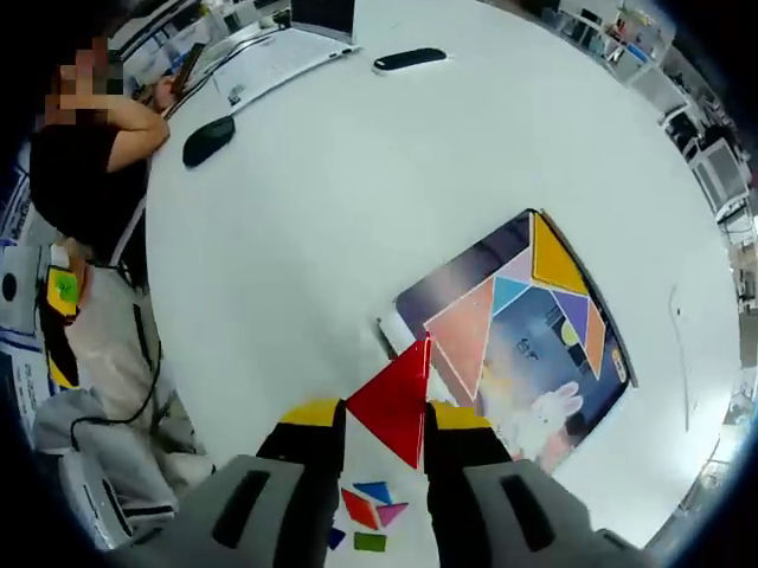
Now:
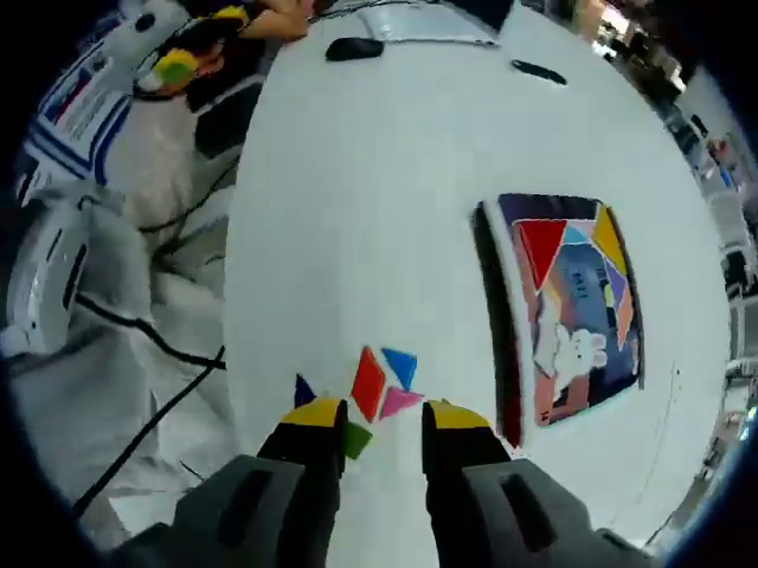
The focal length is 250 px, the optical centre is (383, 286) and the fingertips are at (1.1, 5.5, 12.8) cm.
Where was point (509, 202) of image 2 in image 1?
[412, 299]
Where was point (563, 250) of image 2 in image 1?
[496, 321]
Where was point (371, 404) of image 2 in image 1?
[370, 520]
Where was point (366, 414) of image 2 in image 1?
[371, 527]
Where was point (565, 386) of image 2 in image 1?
[536, 455]
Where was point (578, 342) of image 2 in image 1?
[541, 410]
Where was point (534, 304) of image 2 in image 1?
[476, 408]
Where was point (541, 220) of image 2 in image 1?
[457, 303]
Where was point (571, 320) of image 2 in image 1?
[526, 394]
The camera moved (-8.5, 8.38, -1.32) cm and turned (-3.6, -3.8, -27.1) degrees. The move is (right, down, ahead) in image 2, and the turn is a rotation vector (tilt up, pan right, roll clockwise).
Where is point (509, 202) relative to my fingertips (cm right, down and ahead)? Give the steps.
Same point in image 1: (412, 299)
Lens distortion: too large to triangulate
Depth by eye ≈ 18.6 cm
Right of the camera ≈ 10.8 cm
Down from the camera ≈ -7.1 cm
Offset = (right, down, depth) − fingertips = (10.8, -7.1, 18.6) − (1.1, 5.5, 12.8) = (9.7, -12.6, 5.8) cm
If I closed now, would that point be between the fingertips? no
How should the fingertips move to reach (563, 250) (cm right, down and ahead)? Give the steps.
Same point in image 1: (496, 321)
Lens distortion: too large to triangulate
Depth by eye ≈ 17.4 cm
Right of the camera ≈ 15.5 cm
Down from the camera ≈ -3.1 cm
Offset = (right, down, depth) − fingertips = (15.5, -3.1, 17.4) − (1.1, 5.5, 12.8) = (14.4, -8.6, 4.6) cm
If I closed now, would that point be between the fingertips? no
